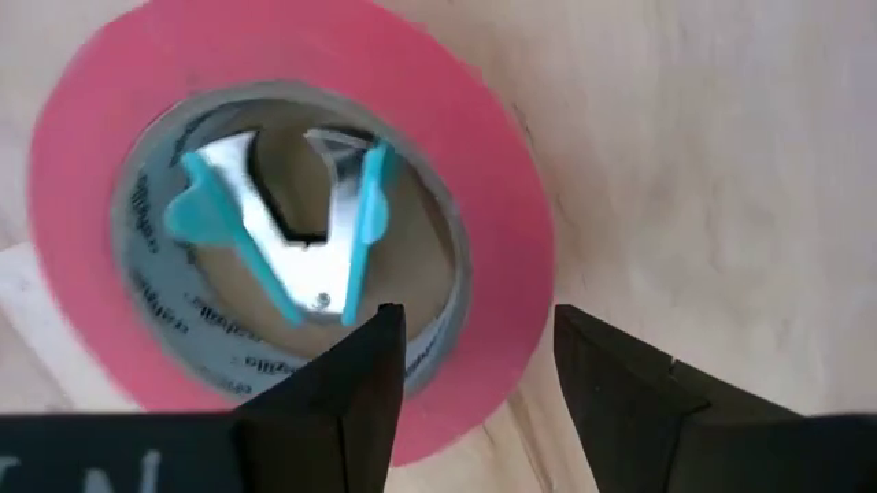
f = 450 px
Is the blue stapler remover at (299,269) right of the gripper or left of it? Left.
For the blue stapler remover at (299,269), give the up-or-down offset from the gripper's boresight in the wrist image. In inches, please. Up 0.5 in.
